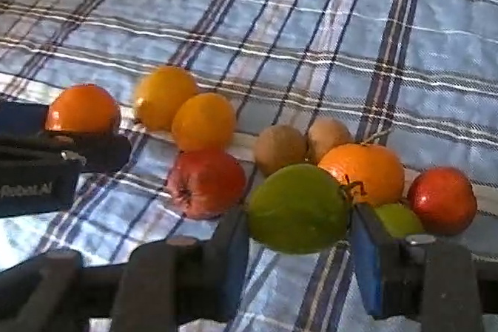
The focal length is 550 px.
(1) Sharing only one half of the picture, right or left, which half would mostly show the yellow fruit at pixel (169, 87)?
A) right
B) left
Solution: B) left
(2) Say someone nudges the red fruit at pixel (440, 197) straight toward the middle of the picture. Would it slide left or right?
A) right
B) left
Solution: B) left
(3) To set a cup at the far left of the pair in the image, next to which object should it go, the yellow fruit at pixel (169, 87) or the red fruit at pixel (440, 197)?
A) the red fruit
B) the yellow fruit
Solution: B) the yellow fruit
